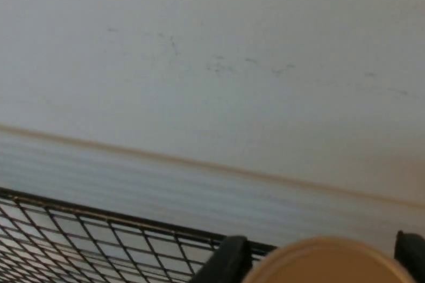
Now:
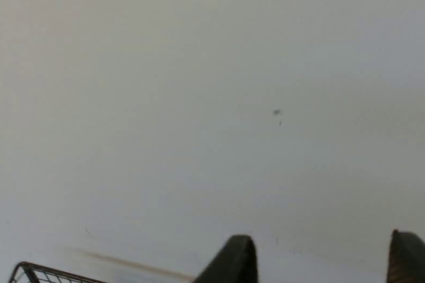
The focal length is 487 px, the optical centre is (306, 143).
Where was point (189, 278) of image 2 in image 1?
[86, 153]
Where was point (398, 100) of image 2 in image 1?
out of view
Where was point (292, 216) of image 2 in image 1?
[223, 7]
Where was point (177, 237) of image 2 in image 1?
[32, 81]
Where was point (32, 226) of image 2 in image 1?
out of view
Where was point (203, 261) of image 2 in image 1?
[94, 123]
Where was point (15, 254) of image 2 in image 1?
out of view
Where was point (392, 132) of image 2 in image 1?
out of view
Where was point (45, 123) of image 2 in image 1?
out of view
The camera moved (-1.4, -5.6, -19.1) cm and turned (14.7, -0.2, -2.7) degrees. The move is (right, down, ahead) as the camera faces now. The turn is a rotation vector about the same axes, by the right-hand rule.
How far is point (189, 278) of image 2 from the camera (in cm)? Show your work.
Match in image 1: (86, 153)
Lens distortion: small
Corrected for the turn = (86, 153) rotated by (-14.7, 0.2, 2.7) degrees = (77, 270)
Shift in x = 77 - 189 = -112 px
Pixels from centre = 77 - 306 = -229 px
Depth = (focal length × move right - pixels from centre × move ahead) / shift = (487 × (-1.4) - (-229) × (-19.1)) / (-112) = (-681.8 - 4373.9) / (-112) = -5055.7 / (-112) = 45.1 cm
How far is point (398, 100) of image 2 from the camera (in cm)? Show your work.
Match in image 1: out of view, so can't triangulate
Estimated depth ≈ 25.7 cm
